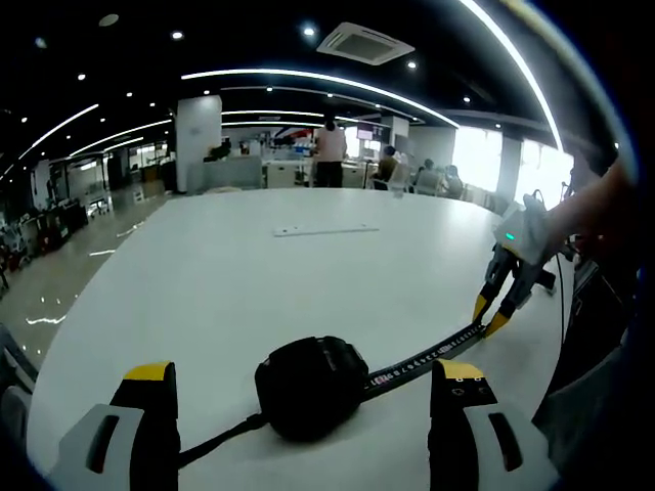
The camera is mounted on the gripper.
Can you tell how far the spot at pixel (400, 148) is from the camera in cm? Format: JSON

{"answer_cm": 381.2}

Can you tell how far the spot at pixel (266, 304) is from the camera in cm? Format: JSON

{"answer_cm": 29.6}

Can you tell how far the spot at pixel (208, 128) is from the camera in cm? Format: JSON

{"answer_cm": 420.4}

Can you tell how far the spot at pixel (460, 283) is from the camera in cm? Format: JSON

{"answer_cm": 36.5}

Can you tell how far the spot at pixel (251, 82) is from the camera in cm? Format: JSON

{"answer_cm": 356.1}

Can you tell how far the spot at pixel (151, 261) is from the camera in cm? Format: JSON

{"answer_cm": 36.8}

